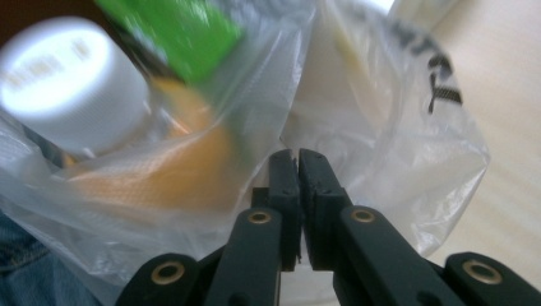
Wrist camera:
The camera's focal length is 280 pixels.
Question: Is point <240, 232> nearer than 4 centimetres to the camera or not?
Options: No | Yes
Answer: No

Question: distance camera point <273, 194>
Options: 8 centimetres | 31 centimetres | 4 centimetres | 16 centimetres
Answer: 8 centimetres

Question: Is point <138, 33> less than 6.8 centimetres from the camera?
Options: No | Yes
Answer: No

